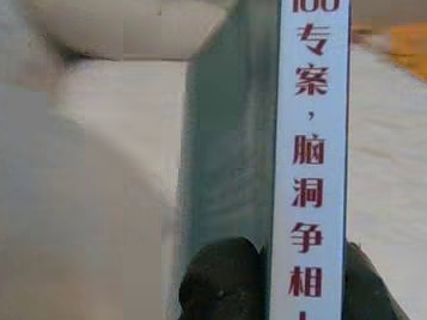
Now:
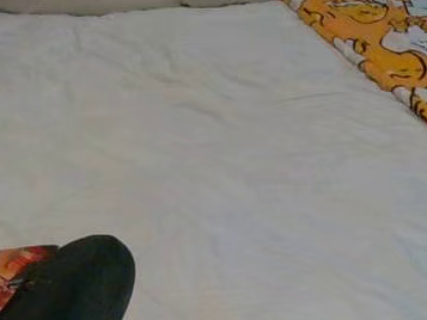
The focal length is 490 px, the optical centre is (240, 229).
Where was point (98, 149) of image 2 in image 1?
hidden
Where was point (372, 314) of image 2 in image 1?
out of view
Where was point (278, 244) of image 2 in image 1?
out of view
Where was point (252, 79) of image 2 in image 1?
[389, 121]
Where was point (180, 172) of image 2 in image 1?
[394, 213]
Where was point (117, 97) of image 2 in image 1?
hidden
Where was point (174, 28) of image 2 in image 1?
hidden
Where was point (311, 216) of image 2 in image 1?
out of view
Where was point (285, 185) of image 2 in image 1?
out of view
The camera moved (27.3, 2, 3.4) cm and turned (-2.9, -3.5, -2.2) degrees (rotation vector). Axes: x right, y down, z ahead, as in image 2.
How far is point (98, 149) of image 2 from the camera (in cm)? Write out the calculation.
Same point in image 1: hidden, so can't triangulate
Estimated depth ≈ 54.3 cm
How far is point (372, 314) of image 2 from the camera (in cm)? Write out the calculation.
Same point in image 1: out of view, so can't triangulate
Estimated depth ≈ 35.5 cm
